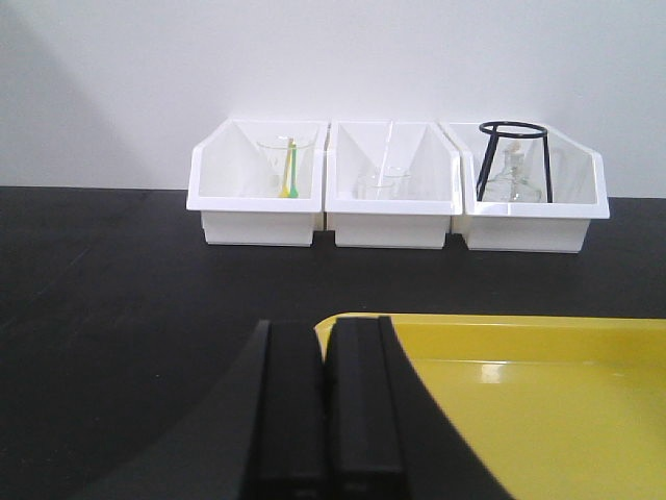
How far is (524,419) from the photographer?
352 mm

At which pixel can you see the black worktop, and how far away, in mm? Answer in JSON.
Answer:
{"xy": [114, 291], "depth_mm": 510}

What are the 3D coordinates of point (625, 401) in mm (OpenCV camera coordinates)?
(219, 124, 367)

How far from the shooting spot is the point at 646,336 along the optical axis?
1.316 ft

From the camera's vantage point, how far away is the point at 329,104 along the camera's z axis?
0.754 m

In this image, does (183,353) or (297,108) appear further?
(297,108)

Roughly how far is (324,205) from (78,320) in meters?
0.272

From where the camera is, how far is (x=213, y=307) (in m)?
0.483

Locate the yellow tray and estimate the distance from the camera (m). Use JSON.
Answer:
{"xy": [531, 406], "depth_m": 0.363}

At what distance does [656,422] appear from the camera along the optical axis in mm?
348

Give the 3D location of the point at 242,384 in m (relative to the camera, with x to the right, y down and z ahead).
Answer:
(-0.013, 0.027, 0.087)

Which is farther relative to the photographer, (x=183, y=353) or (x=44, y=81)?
(x=44, y=81)

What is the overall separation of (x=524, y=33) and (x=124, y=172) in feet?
2.048

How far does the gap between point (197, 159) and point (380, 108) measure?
0.299m

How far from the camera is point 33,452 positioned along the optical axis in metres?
0.323

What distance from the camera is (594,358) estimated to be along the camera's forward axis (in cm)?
40.5

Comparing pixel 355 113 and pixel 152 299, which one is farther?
pixel 355 113

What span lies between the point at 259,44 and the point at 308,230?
30.3cm

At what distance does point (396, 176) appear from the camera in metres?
0.766
